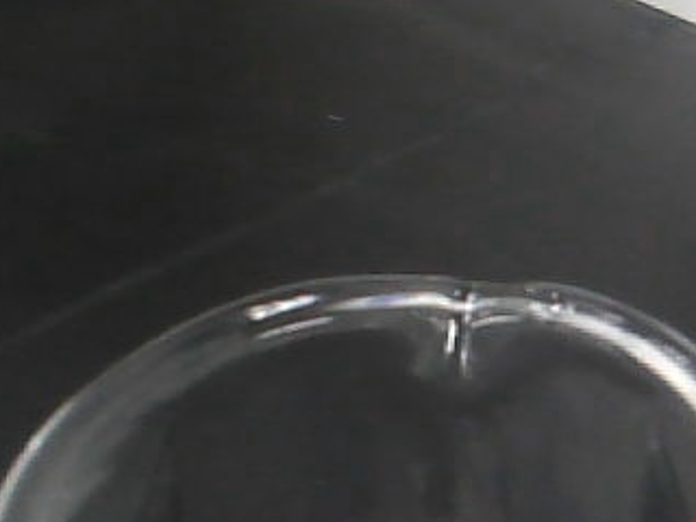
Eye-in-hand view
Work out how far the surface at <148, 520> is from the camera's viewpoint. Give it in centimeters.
roughly 10.3 cm
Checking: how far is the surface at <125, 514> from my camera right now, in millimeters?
roughly 100 mm
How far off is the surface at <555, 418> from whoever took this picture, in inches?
roughly 4.4 in
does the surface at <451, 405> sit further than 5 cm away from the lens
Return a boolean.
true
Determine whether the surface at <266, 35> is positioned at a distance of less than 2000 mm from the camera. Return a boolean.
true
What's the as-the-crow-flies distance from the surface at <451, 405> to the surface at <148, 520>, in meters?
roughly 0.035 m
